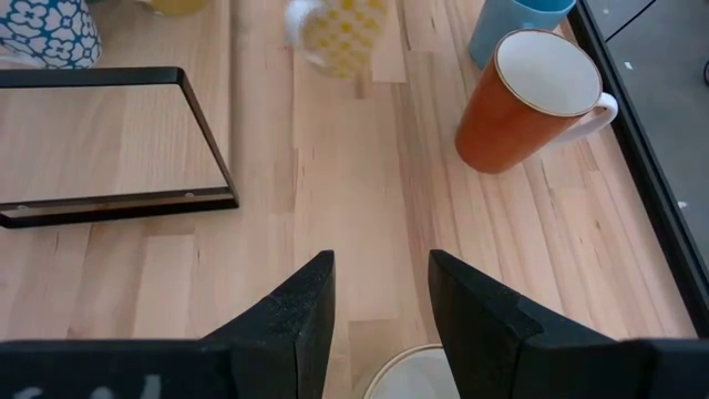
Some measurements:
move needed by the fingertips to reach the reddish-brown mug at column 540, row 88, gripper frame
(in centimeters) Digits only. Use signs: + is left and down and forward. -> [-14.2, -3.9, 21.4]
